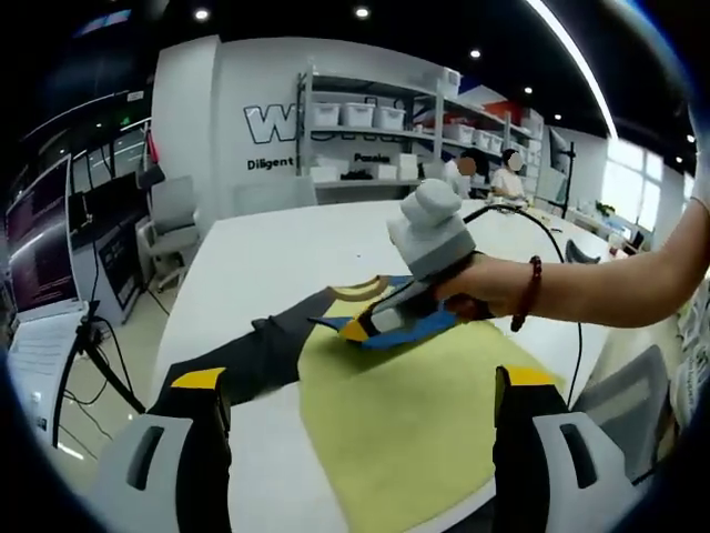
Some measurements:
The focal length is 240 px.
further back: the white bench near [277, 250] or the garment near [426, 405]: the white bench
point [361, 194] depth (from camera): 280.5 cm
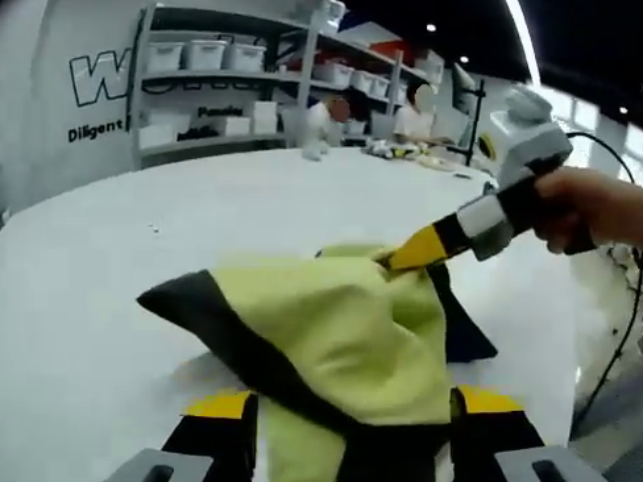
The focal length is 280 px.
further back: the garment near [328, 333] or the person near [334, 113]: the person
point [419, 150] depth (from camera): 139.2 cm
